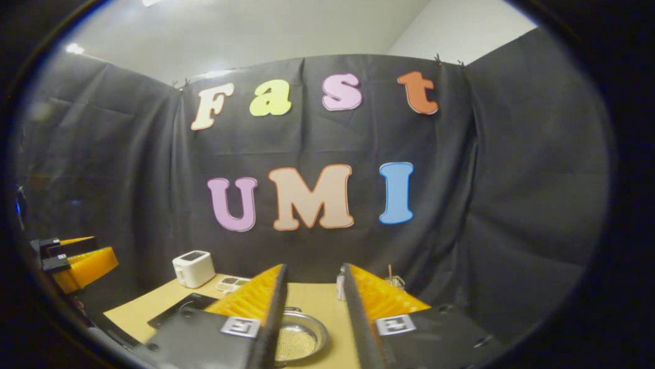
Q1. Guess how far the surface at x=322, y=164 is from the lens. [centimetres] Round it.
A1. 89 centimeters

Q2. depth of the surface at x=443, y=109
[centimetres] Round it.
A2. 84 centimeters

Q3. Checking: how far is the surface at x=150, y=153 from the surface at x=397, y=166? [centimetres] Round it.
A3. 126 centimeters

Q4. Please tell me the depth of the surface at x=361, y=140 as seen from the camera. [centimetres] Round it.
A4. 88 centimeters

